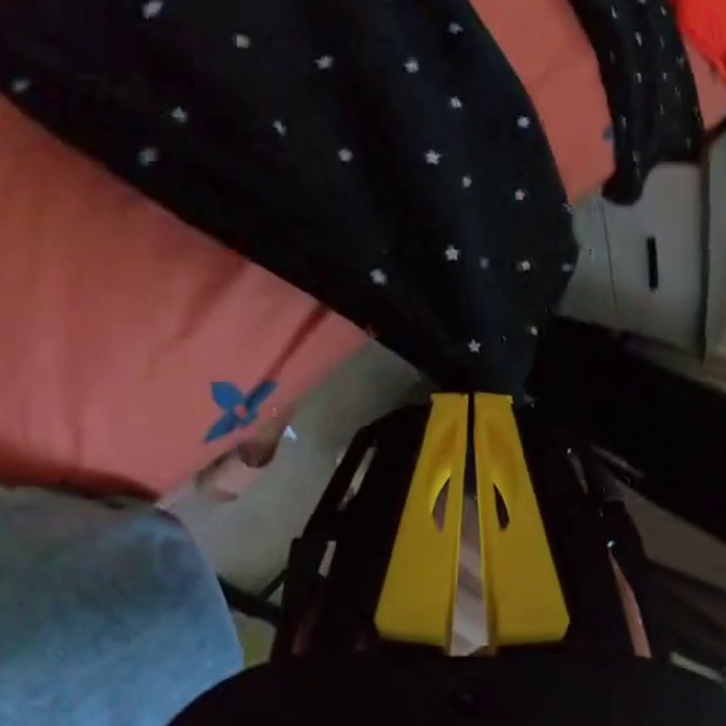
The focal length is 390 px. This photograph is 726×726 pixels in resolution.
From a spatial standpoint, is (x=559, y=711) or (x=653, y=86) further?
(x=653, y=86)

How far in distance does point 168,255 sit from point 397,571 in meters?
0.156

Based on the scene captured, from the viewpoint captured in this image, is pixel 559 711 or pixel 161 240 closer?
pixel 559 711

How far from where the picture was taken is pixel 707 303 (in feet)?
1.999

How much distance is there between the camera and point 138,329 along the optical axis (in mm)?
169

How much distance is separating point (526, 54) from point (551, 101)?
0.134ft

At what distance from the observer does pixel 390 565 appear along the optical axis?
6.7cm

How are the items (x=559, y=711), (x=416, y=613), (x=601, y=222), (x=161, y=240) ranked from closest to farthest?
(x=559, y=711), (x=416, y=613), (x=161, y=240), (x=601, y=222)

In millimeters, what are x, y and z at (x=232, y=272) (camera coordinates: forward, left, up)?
(175, 61, 41)

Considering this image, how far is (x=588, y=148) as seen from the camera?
0.265 m

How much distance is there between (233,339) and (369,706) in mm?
174

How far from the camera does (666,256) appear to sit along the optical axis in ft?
2.156

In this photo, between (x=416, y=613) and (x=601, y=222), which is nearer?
(x=416, y=613)

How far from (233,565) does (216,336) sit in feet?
3.290

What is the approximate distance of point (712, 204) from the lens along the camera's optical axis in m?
0.500

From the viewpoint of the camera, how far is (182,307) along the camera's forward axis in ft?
0.567

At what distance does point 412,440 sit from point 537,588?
4.9cm

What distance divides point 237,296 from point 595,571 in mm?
176

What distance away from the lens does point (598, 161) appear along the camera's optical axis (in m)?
0.279

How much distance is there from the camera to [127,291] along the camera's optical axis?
16.0 cm

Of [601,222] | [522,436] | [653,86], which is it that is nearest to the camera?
[522,436]

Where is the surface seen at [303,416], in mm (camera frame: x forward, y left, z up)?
(982, 152, -132)

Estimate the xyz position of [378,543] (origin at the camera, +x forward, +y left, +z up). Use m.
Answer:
(0.071, -0.002, -0.035)
